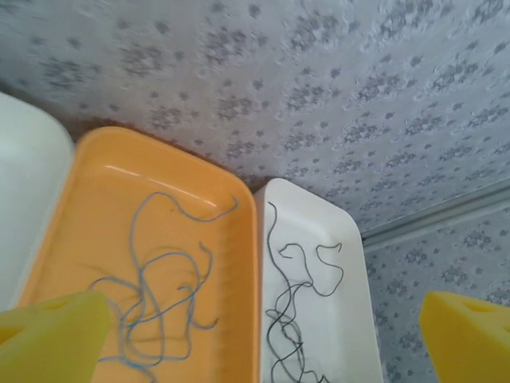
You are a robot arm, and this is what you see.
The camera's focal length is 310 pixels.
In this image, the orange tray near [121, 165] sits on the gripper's left.
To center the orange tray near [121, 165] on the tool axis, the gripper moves 18.6 centimeters to the left and 7.4 centimeters down.
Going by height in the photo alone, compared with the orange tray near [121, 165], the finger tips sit lower.
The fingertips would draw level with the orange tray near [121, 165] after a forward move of 31.4 centimeters.
